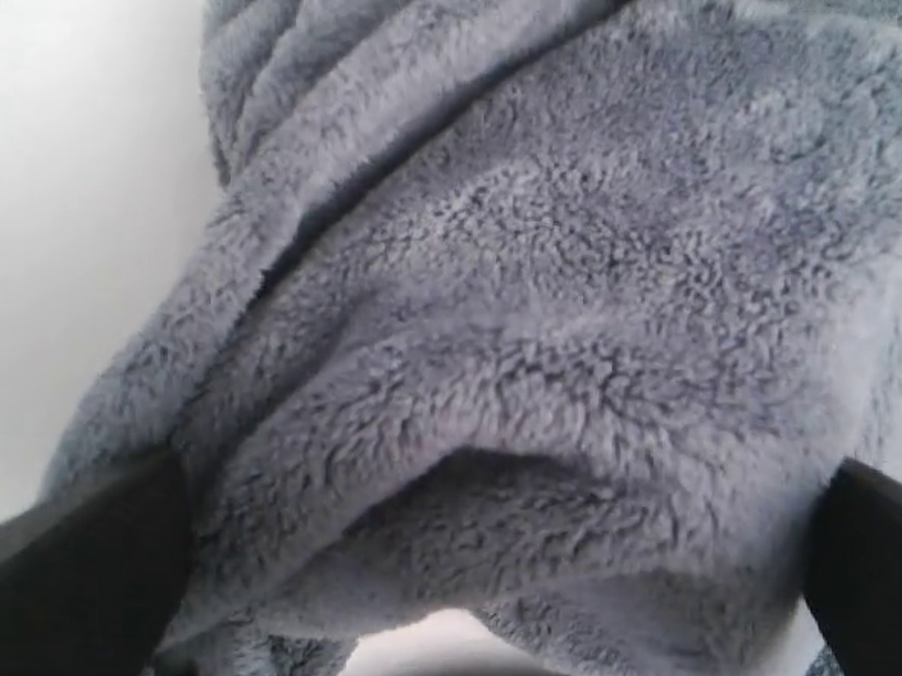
How far would the fingers have to move in a straight line to touch the towel at (580,304)?
Answer:
About 4.1 cm
